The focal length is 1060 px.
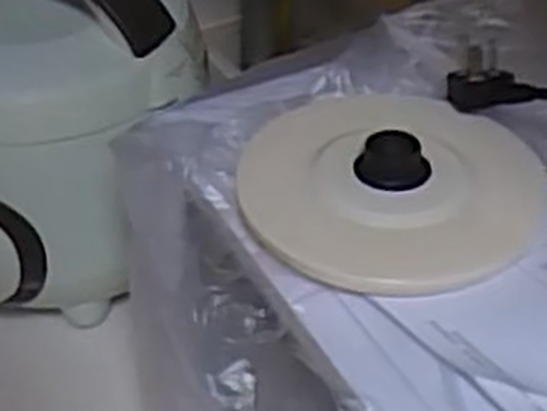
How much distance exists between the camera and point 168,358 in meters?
0.506

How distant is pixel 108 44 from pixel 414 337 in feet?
1.076

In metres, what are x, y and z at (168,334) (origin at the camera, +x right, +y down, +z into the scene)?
(-0.050, 0.061, 0.499)

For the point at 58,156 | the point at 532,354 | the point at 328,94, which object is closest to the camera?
the point at 532,354

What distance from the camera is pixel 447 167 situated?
0.541 m

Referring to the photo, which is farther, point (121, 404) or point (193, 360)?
point (121, 404)

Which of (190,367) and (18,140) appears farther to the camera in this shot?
(18,140)

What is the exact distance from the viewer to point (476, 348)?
1.534 feet

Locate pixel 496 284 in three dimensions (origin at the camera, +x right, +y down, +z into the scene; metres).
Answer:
(0.102, 0.036, 0.496)

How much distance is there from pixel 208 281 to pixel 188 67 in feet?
0.817

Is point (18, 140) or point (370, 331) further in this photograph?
point (18, 140)

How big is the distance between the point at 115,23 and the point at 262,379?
311 mm

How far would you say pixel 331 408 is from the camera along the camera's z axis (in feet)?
1.481

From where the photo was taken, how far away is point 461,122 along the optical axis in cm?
57.9

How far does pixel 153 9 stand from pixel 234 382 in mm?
320

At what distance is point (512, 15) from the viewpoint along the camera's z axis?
2.055 ft

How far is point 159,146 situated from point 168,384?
5.18 inches

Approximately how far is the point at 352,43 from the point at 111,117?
0.165 m

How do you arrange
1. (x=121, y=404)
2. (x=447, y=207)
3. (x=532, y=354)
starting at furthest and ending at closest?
(x=121, y=404) > (x=447, y=207) > (x=532, y=354)

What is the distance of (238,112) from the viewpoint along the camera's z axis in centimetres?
59.3

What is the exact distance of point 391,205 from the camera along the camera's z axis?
0.513 metres

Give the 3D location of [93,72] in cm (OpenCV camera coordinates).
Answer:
(-11.9, -8.8, 69.1)

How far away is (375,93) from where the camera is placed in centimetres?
59.4
